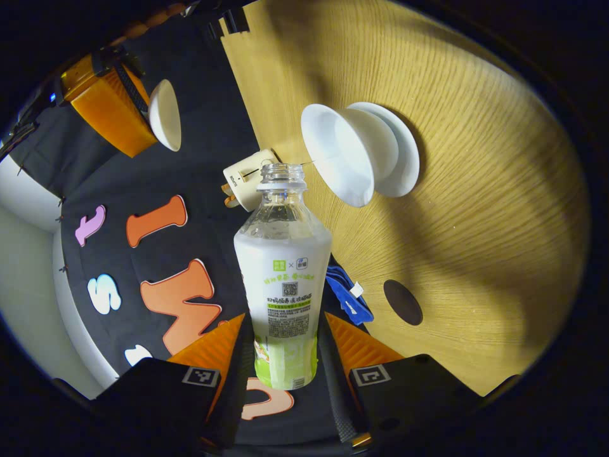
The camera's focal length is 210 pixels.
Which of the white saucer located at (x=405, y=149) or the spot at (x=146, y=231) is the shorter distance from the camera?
the white saucer located at (x=405, y=149)
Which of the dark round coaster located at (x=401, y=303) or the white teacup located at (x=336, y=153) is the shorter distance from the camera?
the white teacup
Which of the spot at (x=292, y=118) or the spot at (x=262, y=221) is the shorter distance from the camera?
the spot at (x=262, y=221)
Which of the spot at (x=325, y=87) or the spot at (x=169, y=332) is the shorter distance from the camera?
the spot at (x=325, y=87)
